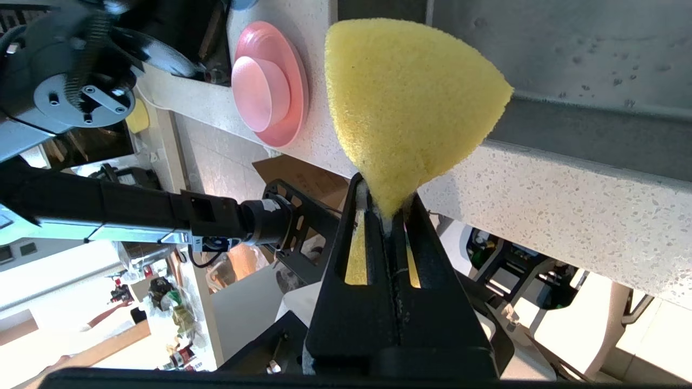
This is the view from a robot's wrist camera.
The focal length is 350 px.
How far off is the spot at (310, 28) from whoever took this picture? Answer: roughly 19.5 in
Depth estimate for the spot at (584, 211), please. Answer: roughly 12.8 in
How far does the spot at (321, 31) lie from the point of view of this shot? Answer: roughly 18.9 in
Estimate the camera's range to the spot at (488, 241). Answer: roughly 45.3 in
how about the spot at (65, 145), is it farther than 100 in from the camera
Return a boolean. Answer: false
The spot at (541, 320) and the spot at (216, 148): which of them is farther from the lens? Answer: the spot at (216, 148)
